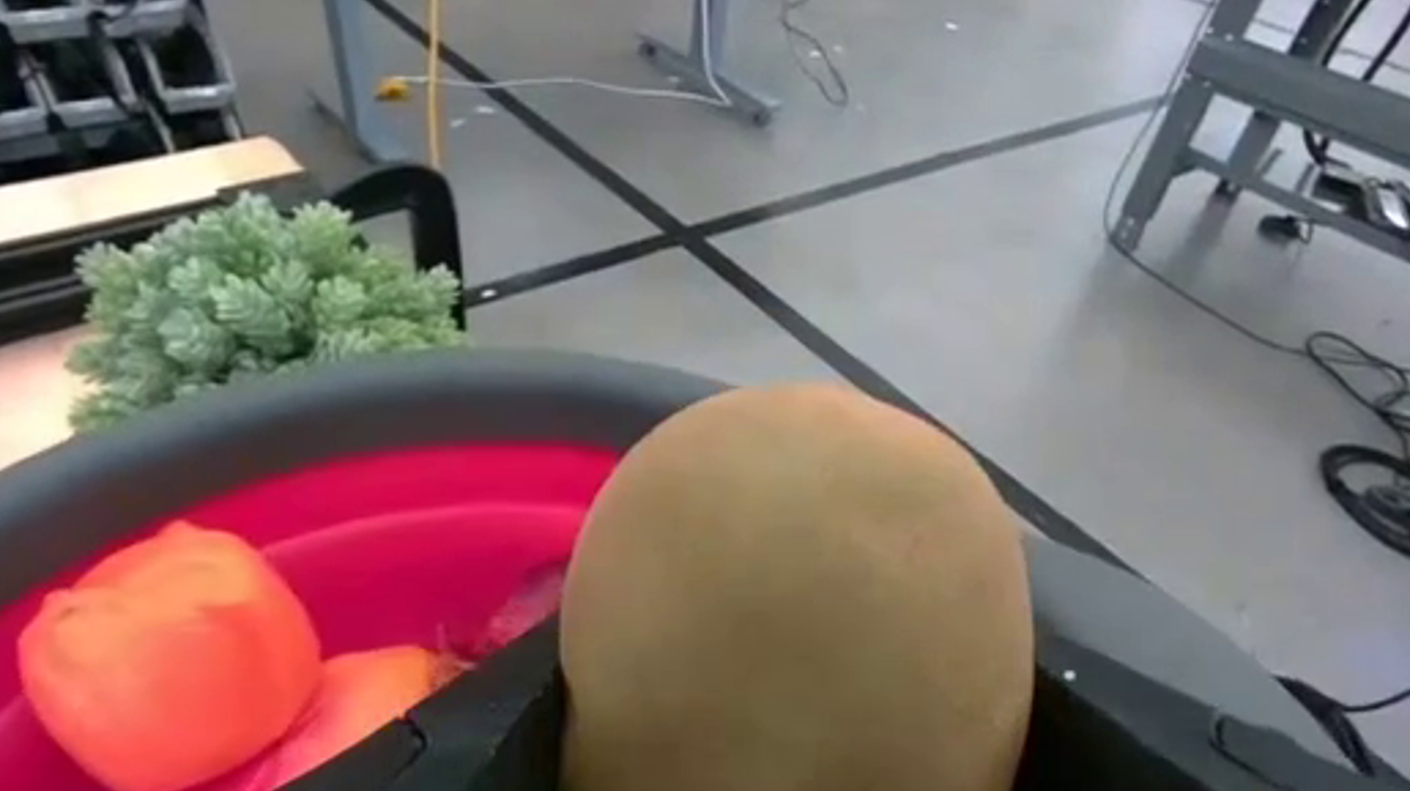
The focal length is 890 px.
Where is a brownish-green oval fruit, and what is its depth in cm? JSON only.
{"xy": [800, 636], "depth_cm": 7.8}
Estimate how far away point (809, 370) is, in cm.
191.7
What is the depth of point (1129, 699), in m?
0.075
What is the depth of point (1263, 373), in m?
2.058
